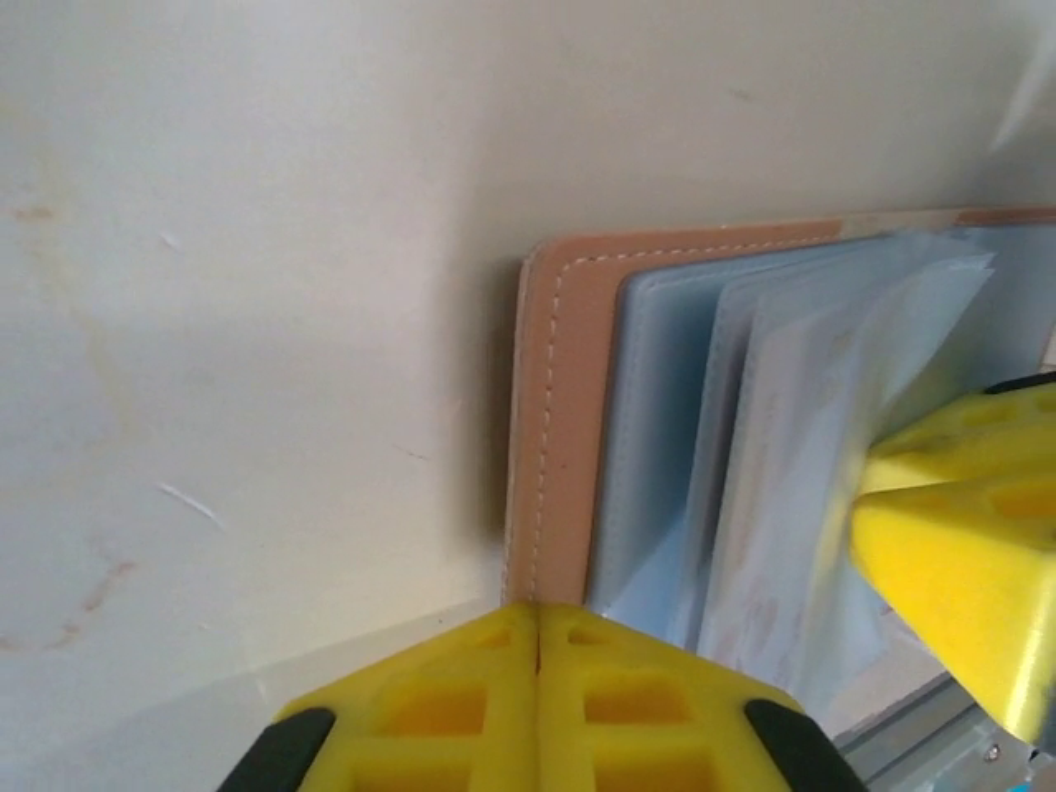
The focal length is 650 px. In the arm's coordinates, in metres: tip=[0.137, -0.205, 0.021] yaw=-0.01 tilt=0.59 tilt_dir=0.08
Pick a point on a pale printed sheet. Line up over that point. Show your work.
Pale printed sheet: pixel (792, 479)
Spot straight below the gripper: (512, 607)
Offset right in the picture ≈ 0.050 m
Offset up in the picture ≈ 0.010 m
Picture right, in the arm's axes = (cos(yaw), sin(yaw)) = (cos(-0.01), sin(-0.01)) = (1.000, -0.010)
Picture up, in the arm's axes = (-sin(yaw), cos(yaw)) = (0.010, 1.000)
Move = offset right × picture right + offset up × picture up = 0.050 × (1.000, -0.010) + 0.010 × (0.010, 1.000) = (0.050, 0.009) m
Goal = tip + move = (0.137, -0.205) + (0.050, 0.009) = (0.187, -0.196) m
Distance to move = √(0.050² + 0.009²) = 0.051 m
Lined up to begin with (within 0.02 m)? 0.051 ≥ 0.02, so no
